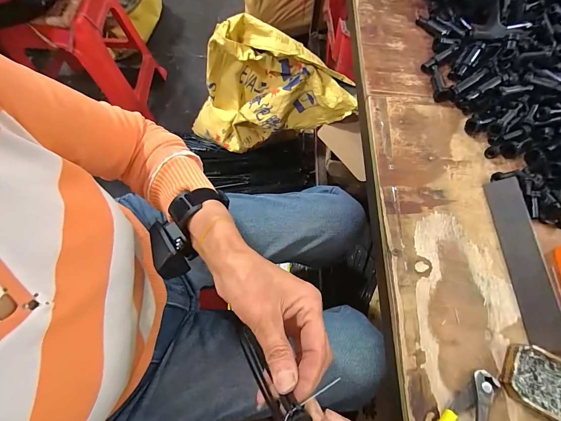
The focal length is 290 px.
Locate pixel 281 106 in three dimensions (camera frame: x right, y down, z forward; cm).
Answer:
(0.4, -33.7, 95.7)

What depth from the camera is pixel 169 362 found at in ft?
1.42

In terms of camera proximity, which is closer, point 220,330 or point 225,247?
point 225,247

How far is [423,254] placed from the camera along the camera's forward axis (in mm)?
376

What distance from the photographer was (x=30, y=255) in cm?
20.6

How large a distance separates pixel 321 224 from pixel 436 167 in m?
0.19

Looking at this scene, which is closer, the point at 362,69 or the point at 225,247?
the point at 225,247

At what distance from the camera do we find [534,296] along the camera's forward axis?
358 mm

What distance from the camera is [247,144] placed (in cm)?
113.6

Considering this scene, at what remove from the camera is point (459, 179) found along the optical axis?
16.58 inches

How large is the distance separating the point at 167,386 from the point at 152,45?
1.58 m

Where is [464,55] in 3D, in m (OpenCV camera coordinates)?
(0.309, -0.260, 0.485)

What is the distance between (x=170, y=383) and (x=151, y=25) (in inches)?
66.51

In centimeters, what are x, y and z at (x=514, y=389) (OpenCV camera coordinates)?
(25.3, 19.3, 30.3)

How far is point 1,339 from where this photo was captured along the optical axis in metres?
0.19

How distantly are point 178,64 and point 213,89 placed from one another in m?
0.58

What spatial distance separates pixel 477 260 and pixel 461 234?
3.9 cm

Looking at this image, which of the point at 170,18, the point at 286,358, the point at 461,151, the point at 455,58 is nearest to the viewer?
the point at 286,358

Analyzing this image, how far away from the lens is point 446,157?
43.5 centimetres

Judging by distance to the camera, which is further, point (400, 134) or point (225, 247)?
point (400, 134)

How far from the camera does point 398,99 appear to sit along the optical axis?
47.3cm

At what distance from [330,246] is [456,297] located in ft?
0.66

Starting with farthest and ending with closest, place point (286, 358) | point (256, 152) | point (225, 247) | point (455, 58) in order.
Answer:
1. point (256, 152)
2. point (455, 58)
3. point (225, 247)
4. point (286, 358)
